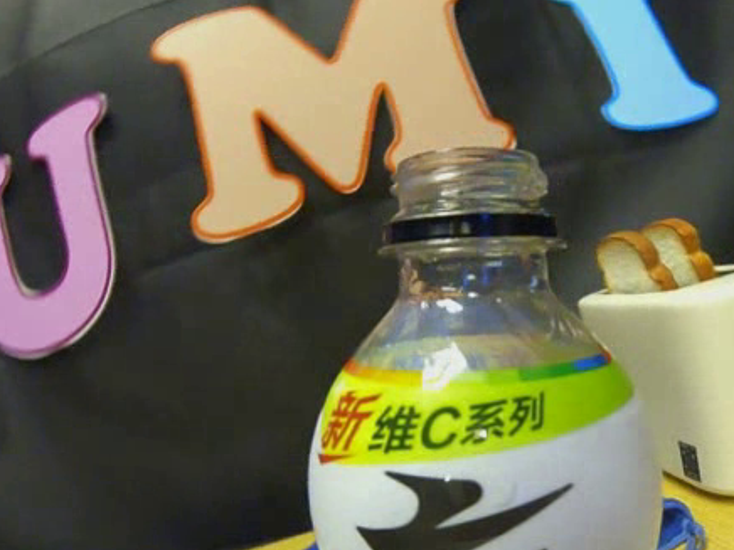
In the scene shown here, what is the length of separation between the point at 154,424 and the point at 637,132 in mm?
657

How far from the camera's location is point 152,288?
525 mm

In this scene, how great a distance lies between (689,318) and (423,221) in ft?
0.839

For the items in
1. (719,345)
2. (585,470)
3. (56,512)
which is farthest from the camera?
(56,512)

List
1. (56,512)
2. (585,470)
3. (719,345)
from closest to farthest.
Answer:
(585,470) < (719,345) < (56,512)

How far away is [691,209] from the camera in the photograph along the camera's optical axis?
56.1 cm

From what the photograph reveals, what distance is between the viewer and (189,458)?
1.676 feet

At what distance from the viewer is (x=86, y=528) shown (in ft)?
1.624

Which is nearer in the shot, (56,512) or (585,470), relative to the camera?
(585,470)

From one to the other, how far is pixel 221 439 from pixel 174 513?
4.52 inches

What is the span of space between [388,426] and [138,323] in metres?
0.513

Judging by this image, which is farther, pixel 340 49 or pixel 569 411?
pixel 340 49

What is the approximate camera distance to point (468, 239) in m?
0.084

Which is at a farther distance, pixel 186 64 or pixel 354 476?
pixel 186 64

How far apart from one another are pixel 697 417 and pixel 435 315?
28.5 cm

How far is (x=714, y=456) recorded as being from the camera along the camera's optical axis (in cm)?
26.3

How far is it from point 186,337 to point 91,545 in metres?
0.302

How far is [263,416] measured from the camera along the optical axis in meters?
0.517

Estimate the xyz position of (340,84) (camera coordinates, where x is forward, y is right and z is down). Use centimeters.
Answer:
(54.5, -3.8, -22.9)

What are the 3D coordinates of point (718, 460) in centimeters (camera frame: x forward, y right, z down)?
(26.0, 21.3, 12.5)

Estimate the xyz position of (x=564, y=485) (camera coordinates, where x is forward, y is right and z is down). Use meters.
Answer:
(0.061, 0.025, 0.030)

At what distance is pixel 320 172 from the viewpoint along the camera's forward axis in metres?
0.535

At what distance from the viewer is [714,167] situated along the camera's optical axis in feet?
1.869
